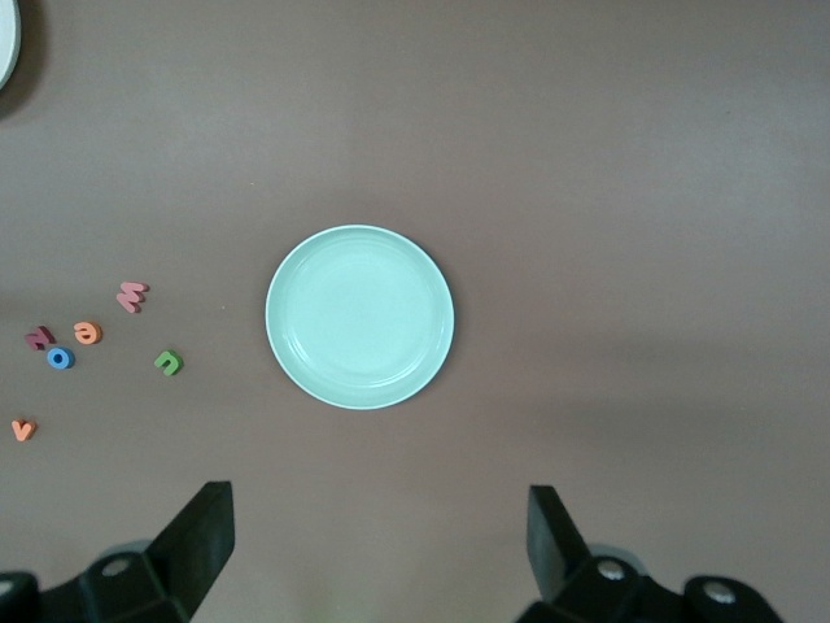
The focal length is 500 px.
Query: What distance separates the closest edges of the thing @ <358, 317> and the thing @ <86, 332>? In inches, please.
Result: 8 inches.
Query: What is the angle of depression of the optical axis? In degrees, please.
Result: 78 deg.
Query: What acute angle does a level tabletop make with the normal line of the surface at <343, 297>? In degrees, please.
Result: 89 deg.
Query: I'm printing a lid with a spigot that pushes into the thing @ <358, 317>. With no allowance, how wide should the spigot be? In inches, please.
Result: 7 inches.
